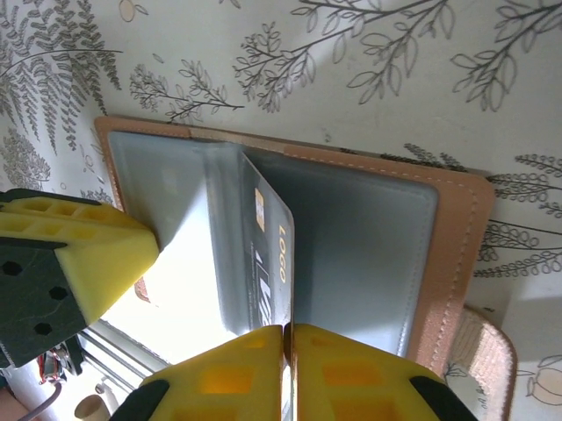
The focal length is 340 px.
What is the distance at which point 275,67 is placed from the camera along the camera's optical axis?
4.10 inches

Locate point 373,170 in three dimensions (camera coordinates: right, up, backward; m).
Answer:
(0.025, 0.011, -0.096)

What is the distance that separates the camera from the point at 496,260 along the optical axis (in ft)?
0.298

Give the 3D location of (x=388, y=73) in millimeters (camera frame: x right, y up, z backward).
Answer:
(27, 35, -88)

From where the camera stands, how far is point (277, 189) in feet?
0.375

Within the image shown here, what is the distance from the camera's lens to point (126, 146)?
5.77 inches

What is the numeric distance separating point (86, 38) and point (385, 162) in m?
0.139

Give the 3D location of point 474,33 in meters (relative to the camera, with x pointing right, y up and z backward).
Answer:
(0.042, 0.039, -0.075)

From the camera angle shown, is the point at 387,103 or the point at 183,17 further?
the point at 183,17

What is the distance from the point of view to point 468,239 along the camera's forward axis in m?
0.088

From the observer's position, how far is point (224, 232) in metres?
0.139

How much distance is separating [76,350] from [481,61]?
39.1cm

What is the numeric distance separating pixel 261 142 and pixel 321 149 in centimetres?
2.2

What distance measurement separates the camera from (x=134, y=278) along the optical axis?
149 mm

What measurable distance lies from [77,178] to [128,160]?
72 millimetres

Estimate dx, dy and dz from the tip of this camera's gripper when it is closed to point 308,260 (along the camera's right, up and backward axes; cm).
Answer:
(0.7, 1.8, -2.5)

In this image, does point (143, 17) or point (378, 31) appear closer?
point (378, 31)

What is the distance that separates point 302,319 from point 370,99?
0.273 ft

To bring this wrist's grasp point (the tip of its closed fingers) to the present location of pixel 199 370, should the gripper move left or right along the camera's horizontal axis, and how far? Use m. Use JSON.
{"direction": "left", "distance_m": 0.018}

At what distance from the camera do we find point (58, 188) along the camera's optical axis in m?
0.219

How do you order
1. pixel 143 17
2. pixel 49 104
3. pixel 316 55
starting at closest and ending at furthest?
pixel 316 55 < pixel 143 17 < pixel 49 104

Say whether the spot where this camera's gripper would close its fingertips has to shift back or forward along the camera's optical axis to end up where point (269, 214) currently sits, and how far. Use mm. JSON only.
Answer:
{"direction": "forward", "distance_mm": 17}

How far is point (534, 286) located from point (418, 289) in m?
0.029

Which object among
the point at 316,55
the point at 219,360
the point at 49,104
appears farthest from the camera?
the point at 49,104

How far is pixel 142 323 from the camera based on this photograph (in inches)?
8.94

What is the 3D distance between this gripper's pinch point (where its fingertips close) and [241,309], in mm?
66
